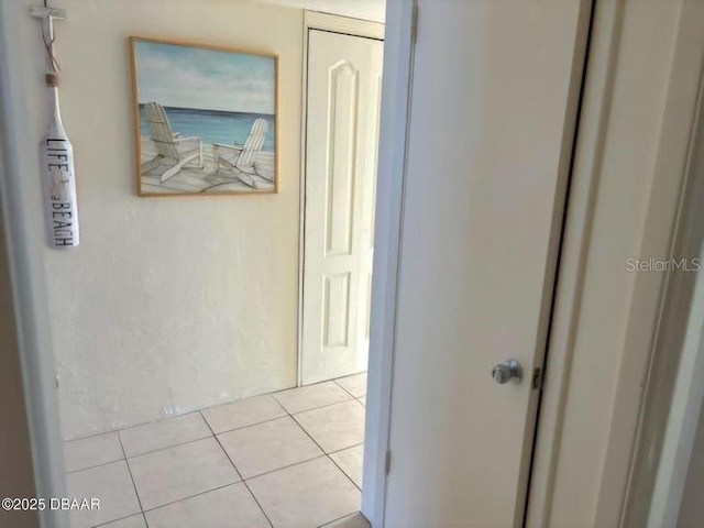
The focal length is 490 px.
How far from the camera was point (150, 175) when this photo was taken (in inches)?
93.4

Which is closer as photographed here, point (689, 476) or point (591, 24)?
point (689, 476)

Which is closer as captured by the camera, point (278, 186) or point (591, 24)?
point (591, 24)

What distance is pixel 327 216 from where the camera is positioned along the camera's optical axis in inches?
116

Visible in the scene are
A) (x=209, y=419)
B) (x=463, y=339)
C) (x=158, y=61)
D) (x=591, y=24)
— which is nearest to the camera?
(x=591, y=24)

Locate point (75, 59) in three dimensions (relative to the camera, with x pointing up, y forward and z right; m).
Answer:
(0.90, 2.15, -1.22)

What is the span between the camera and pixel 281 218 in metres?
2.81

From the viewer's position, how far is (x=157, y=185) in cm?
240

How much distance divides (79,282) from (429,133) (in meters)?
1.84

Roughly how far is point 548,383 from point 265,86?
2.09 m

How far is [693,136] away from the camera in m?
0.80

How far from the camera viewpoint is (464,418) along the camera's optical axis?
1.38 m

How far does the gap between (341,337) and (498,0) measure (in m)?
2.34

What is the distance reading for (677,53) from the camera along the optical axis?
836mm

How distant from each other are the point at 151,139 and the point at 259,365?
4.61ft

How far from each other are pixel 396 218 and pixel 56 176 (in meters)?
1.53

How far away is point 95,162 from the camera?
226 cm

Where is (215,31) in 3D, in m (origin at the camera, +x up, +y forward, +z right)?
(1.15, 2.41, -0.68)

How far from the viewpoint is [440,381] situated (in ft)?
4.81

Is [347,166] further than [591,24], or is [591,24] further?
[347,166]

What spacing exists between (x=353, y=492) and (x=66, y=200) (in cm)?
181

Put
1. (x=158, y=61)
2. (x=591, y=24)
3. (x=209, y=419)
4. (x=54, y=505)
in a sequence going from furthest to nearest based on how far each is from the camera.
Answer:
(x=209, y=419) > (x=158, y=61) > (x=591, y=24) > (x=54, y=505)

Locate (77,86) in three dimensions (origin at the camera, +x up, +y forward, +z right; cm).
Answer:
(79, 217, -122)
